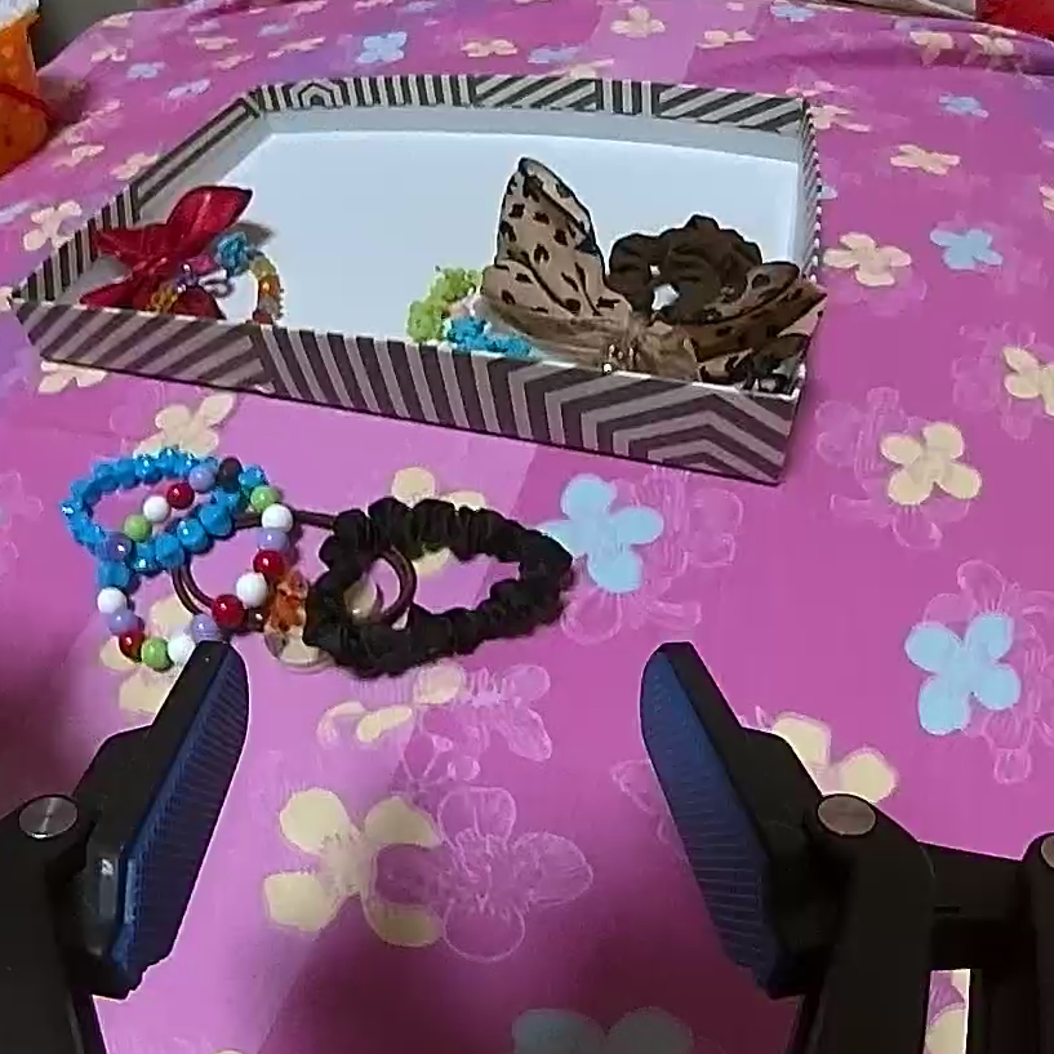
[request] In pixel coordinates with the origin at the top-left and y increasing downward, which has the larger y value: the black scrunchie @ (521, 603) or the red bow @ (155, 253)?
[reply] the black scrunchie
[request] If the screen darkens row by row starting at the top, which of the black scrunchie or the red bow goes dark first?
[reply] the red bow
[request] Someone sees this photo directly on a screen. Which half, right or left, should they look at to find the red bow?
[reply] left
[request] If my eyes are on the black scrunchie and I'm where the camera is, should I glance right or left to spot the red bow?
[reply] left
